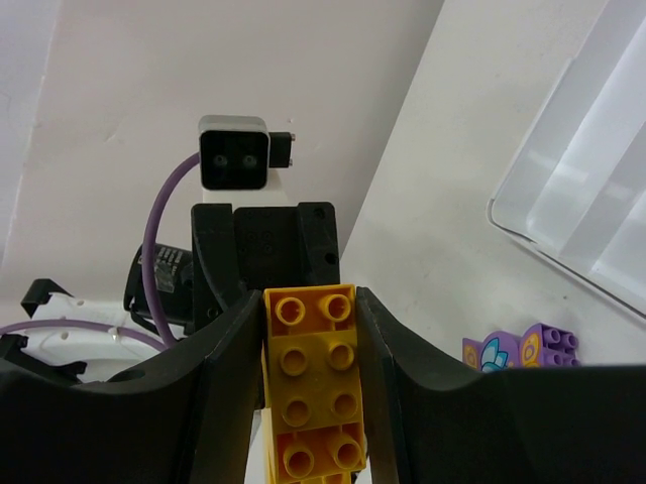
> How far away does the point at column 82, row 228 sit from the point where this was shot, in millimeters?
690 millimeters
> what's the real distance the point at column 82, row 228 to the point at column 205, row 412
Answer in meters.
0.740 meters
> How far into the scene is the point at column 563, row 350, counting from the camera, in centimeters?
26.4 centimeters
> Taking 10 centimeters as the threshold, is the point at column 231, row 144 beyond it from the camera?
yes
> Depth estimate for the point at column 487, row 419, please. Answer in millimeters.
35 millimeters
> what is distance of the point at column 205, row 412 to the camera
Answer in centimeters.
7.1 centimeters
